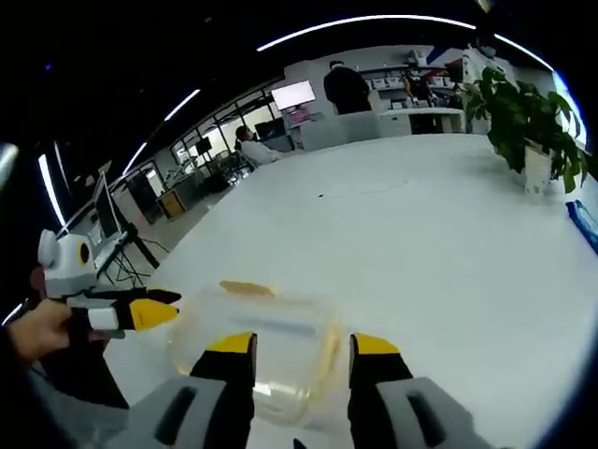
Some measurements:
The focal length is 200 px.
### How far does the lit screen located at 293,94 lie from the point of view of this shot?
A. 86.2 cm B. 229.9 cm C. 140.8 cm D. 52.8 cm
B. 229.9 cm

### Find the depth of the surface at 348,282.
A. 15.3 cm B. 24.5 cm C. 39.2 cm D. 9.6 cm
B. 24.5 cm

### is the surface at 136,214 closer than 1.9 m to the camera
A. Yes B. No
B. No

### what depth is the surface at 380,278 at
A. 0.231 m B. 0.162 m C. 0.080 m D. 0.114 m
A. 0.231 m

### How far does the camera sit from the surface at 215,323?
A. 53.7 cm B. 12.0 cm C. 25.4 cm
C. 25.4 cm

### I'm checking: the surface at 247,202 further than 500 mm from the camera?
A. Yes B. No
A. Yes

